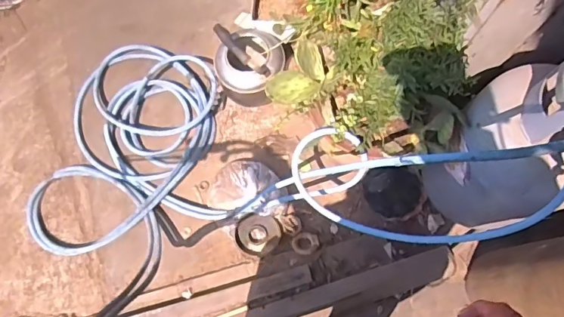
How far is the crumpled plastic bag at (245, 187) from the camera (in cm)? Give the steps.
Opposite edges: (208, 193), (287, 193)
Actual size ≈ 23.5 cm
Apparent size = 287 - 208 = 79 px
Focal length ≈ 460 px
Distance = focal length · actual size / apparent size = 460 · 23.5 / 79 = 136.8 cm
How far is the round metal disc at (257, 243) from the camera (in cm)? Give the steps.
Opposite edges: (234, 235), (281, 235)
Actual size ≈ 13.5 cm
Apparent size = 281 - 234 = 47 px
Distance = focal length · actual size / apparent size = 460 · 13.5 / 47 = 132.1 cm
